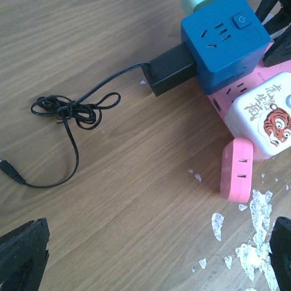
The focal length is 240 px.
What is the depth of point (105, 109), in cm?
25.3
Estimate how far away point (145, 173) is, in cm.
24.3
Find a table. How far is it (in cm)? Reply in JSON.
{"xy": [84, 201], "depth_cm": 22.1}
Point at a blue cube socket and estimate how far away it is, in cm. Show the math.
Pixel: (224, 42)
Edges: (194, 57), (259, 21)
Apparent size = √((259 - 194)² + (57 - 21)²) = 74 px
Real size ≈ 6.1 cm
Depth = focal length × real size / apparent size = 240 × 6.1 / 74 = 19.8 cm
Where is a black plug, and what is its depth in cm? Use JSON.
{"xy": [170, 70], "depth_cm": 22.5}
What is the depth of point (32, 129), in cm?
23.0
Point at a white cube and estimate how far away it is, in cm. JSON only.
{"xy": [273, 115], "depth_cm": 19.1}
